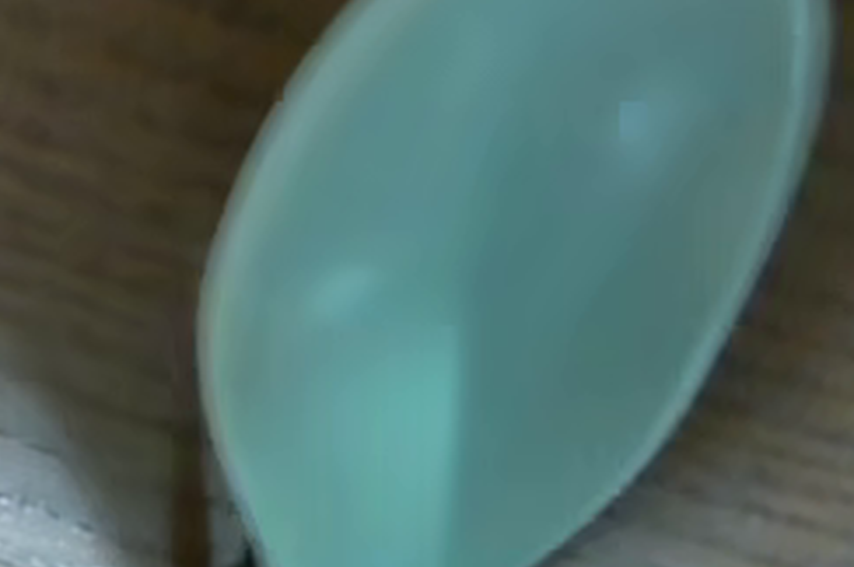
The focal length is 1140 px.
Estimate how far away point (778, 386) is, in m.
0.084
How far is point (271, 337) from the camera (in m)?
0.077
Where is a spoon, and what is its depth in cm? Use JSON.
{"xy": [530, 162], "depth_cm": 7.2}
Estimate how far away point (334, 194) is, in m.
0.073
